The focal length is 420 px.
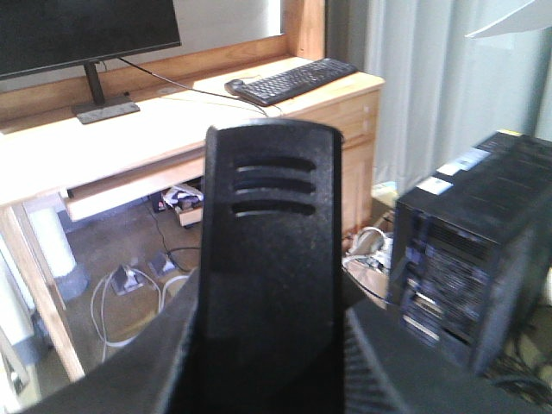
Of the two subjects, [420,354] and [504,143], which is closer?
[420,354]

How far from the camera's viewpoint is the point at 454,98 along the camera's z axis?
1660mm

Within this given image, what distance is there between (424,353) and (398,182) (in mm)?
2120

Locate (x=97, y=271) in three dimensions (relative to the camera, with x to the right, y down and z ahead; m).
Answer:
(-0.699, 0.348, 1.785)

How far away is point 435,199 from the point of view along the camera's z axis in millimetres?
1050

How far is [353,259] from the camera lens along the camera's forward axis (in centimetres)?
156.9

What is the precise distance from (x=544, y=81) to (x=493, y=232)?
75.8 centimetres

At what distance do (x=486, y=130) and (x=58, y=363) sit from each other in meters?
1.705

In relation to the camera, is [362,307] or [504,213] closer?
[362,307]

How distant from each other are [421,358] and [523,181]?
118.9 centimetres

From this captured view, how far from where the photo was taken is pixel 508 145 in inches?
48.51

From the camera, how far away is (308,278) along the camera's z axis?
0.293ft

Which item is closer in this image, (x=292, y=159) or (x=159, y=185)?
(x=292, y=159)

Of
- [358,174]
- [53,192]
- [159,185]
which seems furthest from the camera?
[358,174]

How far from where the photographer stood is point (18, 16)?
1.088 m

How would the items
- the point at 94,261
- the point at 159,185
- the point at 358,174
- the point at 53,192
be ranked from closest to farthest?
the point at 53,192 → the point at 159,185 → the point at 358,174 → the point at 94,261

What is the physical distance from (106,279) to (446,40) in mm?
1626

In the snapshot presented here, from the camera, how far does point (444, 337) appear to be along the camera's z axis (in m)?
1.119

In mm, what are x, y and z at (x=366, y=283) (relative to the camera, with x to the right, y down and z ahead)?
(344, 322, 1439)

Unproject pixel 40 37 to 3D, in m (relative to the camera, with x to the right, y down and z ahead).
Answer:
(-0.592, -0.398, 1.130)

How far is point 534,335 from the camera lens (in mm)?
1309

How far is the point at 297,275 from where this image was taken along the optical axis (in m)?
0.089

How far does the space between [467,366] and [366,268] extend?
473mm
